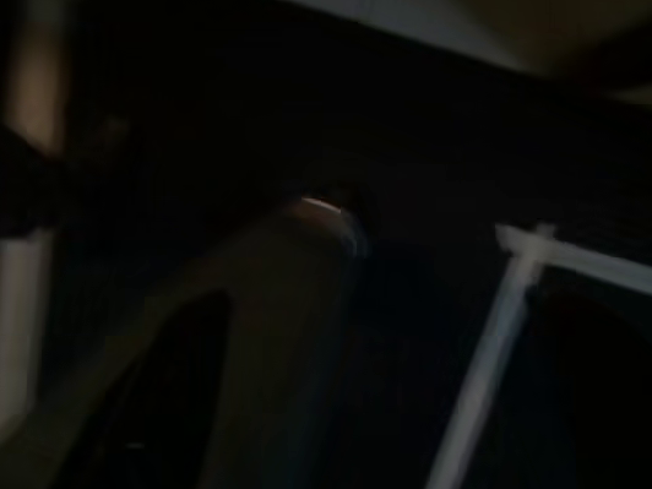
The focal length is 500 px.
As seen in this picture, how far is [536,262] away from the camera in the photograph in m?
0.56

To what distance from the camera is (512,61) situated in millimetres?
553

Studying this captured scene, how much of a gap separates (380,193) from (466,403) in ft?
0.88

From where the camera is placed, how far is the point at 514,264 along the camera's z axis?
564mm

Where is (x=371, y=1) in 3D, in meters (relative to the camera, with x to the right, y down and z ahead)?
(0.052, -0.273, 0.550)

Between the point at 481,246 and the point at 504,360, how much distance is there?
5.39 inches

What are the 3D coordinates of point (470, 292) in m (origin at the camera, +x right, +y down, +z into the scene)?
(0.166, 0.055, 0.570)

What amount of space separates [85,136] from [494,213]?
0.48 metres

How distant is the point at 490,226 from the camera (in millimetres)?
565

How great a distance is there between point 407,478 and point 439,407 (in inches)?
3.92

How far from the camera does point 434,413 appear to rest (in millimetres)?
591

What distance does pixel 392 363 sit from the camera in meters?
0.59

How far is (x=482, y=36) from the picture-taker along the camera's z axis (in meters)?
0.55

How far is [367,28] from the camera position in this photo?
1.811ft

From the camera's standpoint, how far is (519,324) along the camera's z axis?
571mm

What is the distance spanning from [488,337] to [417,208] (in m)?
0.17

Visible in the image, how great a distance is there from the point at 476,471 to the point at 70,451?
63.2 cm

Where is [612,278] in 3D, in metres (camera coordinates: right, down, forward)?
(0.326, 0.039, 0.557)
